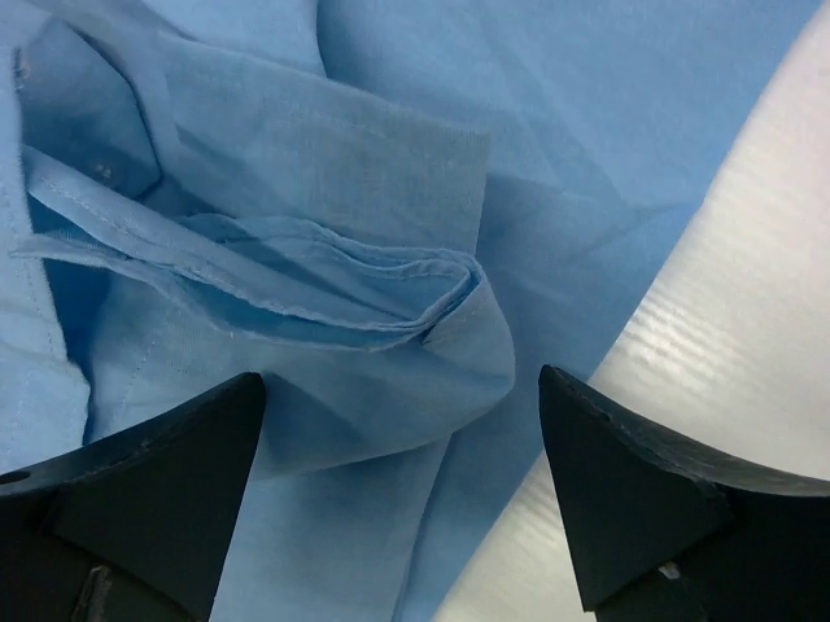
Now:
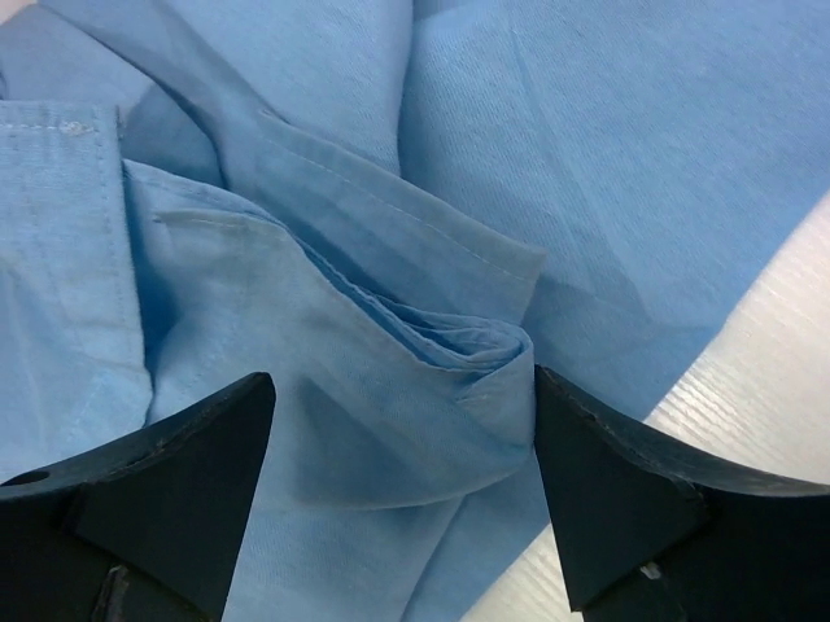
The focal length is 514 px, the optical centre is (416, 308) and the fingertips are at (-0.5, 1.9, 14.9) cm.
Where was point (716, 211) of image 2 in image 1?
[680, 78]
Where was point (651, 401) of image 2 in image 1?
[637, 291]
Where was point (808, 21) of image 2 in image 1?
out of view
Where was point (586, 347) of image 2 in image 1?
[562, 247]
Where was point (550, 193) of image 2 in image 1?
[500, 86]
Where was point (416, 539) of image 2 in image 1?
[411, 478]
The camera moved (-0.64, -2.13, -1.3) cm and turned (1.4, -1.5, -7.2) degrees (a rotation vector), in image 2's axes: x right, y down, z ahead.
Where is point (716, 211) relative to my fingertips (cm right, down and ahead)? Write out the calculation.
Same point in image 1: (680, 78)
Lens distortion: small
Without the rotation = (680, 78) rotated by (-1.4, 1.5, 7.2) degrees = (721, 125)
Disparity in y = 125 - 211 = -86 px
Pixels from centre = 125 - 308 = -183 px
Depth = (focal length * move down - pixels from centre * move ahead) / disparity = (514 * (-2.13) - (-183) * (-1.3)) / (-86) = (-1094.82 - 237.9) / (-86) = -1332.72 / (-86) = 15.5 cm
Right of the camera ≈ 9.2 cm
Down from the camera ≈ -2.9 cm
From the fingertips = (right, down, depth) - fingertips = (9.2, -2.9, 15.5) - (-0.5, 1.9, 14.9) = (9.7, -4.8, 0.6) cm
Between the fingers? no
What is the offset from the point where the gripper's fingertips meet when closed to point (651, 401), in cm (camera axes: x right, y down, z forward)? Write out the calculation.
Same point in image 1: (637, 291)
Lens distortion: small
Without the rotation = (637, 291) rotated by (-1.4, 1.5, 7.2) degrees = (653, 332)
Disparity in y = 332 - 401 = -69 px
Pixels from centre = 332 - 308 = 24 px
Depth = (focal length * move down - pixels from centre * move ahead) / disparity = (514 * (-2.13) - 24 * (-1.3)) / (-69) = (-1094.82 - (-31.2)) / (-69) = -1063.62 / (-69) = 15.4 cm
Right of the camera = (x - centre x) * depth / focal length = (651 - 416) * 15.4 / 514 = 7.0 cm
Down from the camera = (y - centre y) * depth / focal length = (401 - 308) * 15.4 / 514 = 2.8 cm
From the fingertips = (right, down, depth) - fingertips = (7.0, 2.8, 15.4) - (-0.5, 1.9, 14.9) = (7.5, 0.9, 0.5) cm
Between the fingers? no
